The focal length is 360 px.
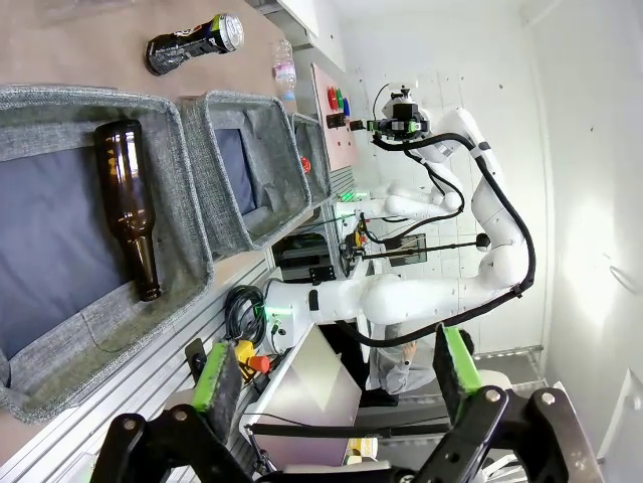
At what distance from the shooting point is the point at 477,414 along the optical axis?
0.085 meters

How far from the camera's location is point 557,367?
3.125 m

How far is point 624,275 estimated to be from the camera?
182.1 centimetres

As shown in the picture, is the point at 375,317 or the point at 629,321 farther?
the point at 629,321

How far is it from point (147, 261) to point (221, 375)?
0.297m

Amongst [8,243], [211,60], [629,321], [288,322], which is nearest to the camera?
[8,243]

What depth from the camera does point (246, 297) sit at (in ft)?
2.897

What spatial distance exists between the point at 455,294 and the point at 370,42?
9.691 feet

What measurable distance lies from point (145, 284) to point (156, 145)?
0.510ft

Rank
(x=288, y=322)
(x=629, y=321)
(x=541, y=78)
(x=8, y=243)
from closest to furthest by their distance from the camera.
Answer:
(x=8, y=243) → (x=288, y=322) → (x=629, y=321) → (x=541, y=78)

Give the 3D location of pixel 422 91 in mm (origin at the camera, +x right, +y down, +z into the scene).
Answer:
(913, -1419, 3032)

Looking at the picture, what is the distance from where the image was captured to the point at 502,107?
2861 millimetres

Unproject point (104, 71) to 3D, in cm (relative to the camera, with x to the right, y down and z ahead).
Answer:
(-25.6, -20.6, 34.0)

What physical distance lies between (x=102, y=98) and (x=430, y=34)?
3.340 metres

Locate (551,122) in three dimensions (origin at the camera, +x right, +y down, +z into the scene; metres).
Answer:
(2.026, -1.102, 2.649)

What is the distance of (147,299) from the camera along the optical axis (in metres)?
0.373

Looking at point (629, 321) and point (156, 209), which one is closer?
point (156, 209)

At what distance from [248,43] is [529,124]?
301.9 cm

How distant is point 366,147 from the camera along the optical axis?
3365mm

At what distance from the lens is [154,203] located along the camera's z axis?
39.0cm

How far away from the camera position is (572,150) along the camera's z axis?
93.65 inches

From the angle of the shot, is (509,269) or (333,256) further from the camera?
(333,256)

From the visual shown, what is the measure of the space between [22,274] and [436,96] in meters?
3.362
